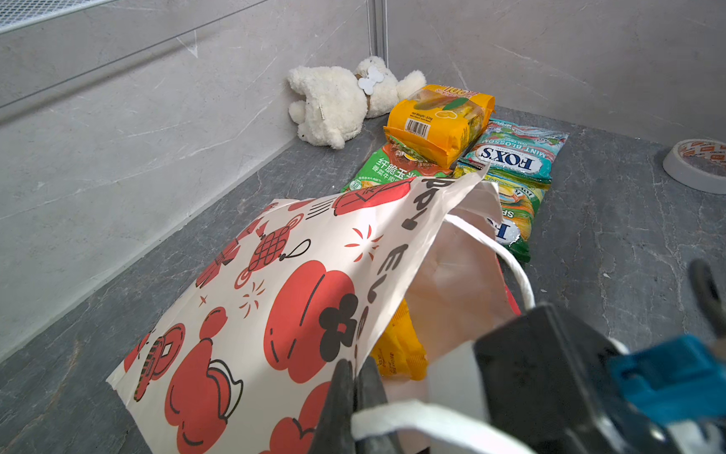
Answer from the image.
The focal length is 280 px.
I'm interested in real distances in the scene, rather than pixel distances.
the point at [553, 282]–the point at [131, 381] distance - 420 millimeters.
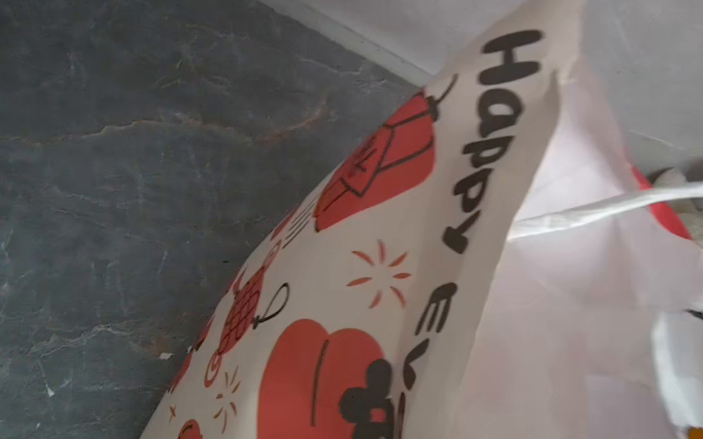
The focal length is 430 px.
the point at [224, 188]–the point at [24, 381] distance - 157 millimeters.
